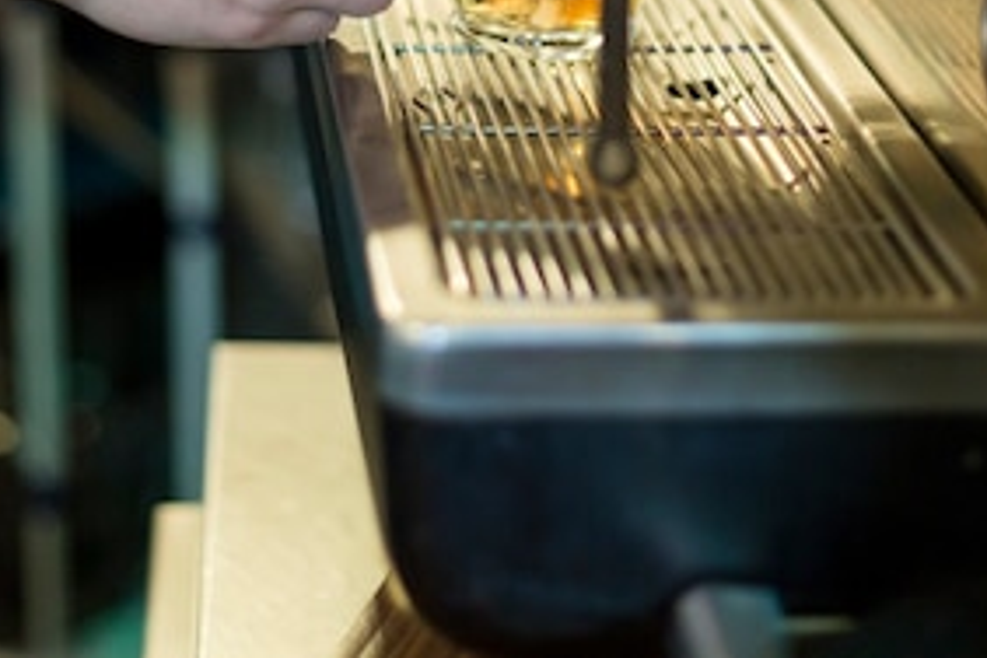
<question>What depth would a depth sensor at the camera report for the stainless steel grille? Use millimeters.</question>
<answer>1189 millimetres</answer>
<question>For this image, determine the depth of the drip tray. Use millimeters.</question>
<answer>1126 millimetres</answer>
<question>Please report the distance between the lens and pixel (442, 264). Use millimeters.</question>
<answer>1105 millimetres</answer>
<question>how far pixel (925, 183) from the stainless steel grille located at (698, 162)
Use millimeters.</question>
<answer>71 millimetres</answer>
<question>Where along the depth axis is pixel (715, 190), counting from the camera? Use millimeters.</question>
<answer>1170 millimetres</answer>
